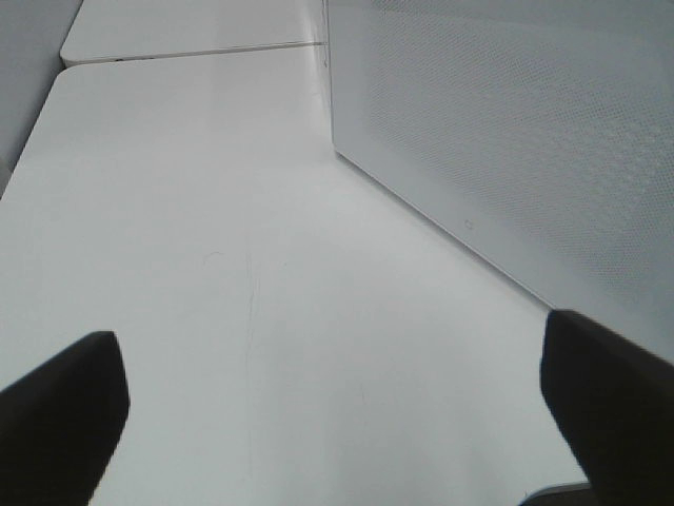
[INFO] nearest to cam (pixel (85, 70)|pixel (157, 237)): pixel (157, 237)
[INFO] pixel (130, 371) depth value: 39.2 cm
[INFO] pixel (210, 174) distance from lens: 53.1 cm
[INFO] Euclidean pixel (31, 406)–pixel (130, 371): 33.1 cm
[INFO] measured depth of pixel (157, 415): 36.9 cm
